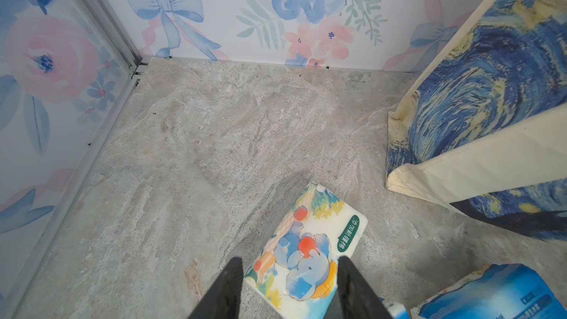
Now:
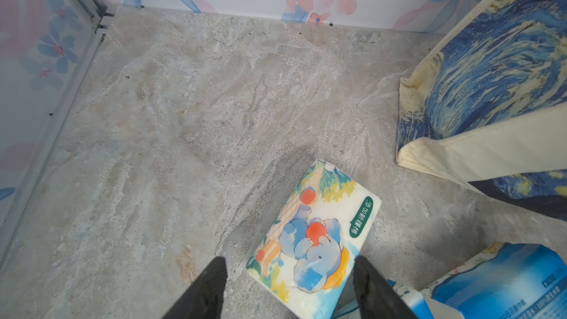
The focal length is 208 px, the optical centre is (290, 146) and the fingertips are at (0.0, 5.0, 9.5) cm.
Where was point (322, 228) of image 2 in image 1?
[312, 242]
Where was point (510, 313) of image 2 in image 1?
out of view
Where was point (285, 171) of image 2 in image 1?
[284, 193]
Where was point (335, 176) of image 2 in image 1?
[326, 197]
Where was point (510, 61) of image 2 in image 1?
[464, 98]
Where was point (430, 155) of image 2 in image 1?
[415, 179]
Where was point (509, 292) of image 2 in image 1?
[488, 307]
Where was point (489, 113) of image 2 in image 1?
[454, 140]
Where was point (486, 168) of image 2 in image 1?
[460, 189]
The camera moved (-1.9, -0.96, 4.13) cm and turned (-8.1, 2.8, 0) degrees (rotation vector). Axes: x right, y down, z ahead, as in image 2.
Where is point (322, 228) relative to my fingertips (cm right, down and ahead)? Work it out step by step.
Same point in image 1: (312, 242)
Lens distortion: small
Without the rotation = (312, 242) rotated by (8.1, -2.8, 0) degrees = (301, 208)
Disparity in x = 301 - 322 = -21 px
Pixels from centre = 301 - 290 = 11 px
Depth = (focal length * move right - pixels from centre * move ahead) / disparity = (208 * (-1.9) - 11 * 4.13) / (-21) = (-395.2 - 45.43) / (-21) = -440.63 / (-21) = 21.0 cm
Right of the camera ~ 3.2 cm
Down from the camera ~ 7.8 cm
From the fingertips = (right, down, depth) - fingertips = (3.2, 7.8, 21.0) - (0.0, 5.0, 9.5) = (3.2, 2.8, 11.5) cm
Between the fingers? no
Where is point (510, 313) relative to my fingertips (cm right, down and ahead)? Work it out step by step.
Same point in image 1: out of view, so can't triangulate
Depth by eye ~ 19.3 cm
Right of the camera ~ 20.5 cm
Down from the camera ~ 14.6 cm
From the fingertips = (right, down, depth) - fingertips = (20.5, 14.6, 19.3) - (0.0, 5.0, 9.5) = (20.5, 9.6, 9.8) cm
Between the fingers? no
